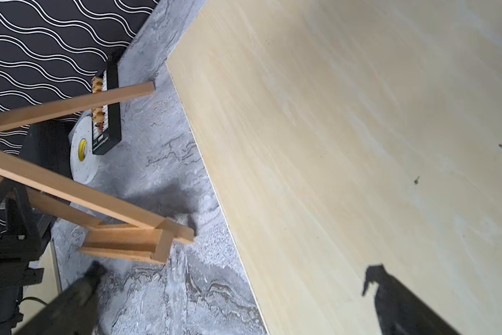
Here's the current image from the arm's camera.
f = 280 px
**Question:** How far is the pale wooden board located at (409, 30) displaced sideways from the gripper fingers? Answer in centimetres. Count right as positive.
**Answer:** +12.3

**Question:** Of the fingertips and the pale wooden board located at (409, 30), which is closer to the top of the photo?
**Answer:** the pale wooden board located at (409, 30)

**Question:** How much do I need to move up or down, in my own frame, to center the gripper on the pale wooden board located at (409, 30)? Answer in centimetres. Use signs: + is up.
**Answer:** +5.8

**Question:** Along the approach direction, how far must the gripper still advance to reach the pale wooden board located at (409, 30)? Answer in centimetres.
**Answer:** 15.2

